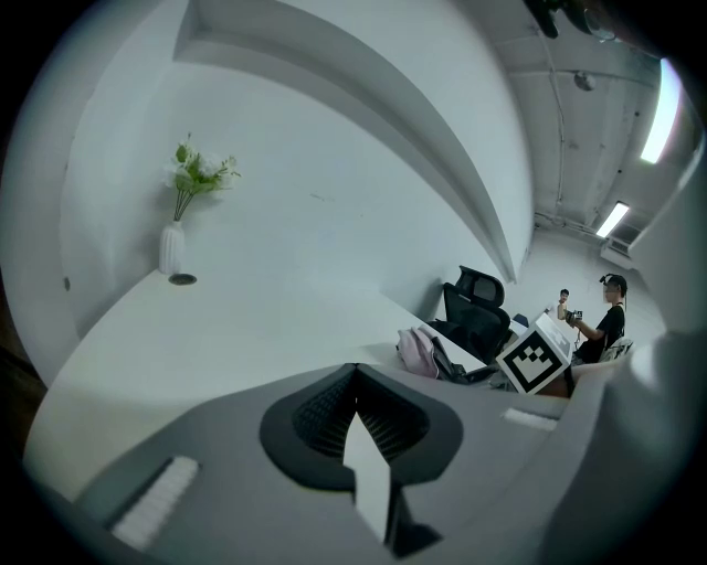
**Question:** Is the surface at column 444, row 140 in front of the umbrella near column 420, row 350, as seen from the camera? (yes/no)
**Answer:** No

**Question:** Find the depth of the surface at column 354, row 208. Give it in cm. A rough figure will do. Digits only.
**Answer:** 54

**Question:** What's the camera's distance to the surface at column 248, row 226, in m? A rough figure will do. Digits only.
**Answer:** 0.40

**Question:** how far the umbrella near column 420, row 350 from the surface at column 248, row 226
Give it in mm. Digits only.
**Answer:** 499

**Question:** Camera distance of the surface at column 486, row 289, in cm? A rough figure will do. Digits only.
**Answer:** 73

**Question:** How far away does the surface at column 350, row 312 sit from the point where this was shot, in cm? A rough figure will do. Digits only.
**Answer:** 45

